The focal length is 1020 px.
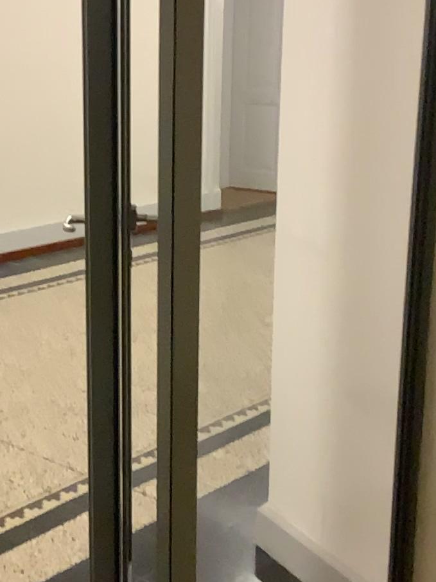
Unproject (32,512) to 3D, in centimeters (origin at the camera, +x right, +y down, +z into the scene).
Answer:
(-58, 70, 319)

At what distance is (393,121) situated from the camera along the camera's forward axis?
2.37m

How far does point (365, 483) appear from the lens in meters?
2.61

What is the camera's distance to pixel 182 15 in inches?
67.7

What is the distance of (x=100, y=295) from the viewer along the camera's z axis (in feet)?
5.66

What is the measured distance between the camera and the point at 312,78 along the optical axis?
8.73 ft

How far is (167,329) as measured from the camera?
5.72 ft

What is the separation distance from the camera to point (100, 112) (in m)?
1.64

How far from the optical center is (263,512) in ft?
9.70

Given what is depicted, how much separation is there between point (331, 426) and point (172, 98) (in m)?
1.20

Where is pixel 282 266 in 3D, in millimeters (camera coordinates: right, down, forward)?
(172, -65, 2744)

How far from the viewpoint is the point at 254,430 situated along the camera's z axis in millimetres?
1890

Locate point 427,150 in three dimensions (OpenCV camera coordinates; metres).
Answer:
(0.46, -0.31, 2.31)
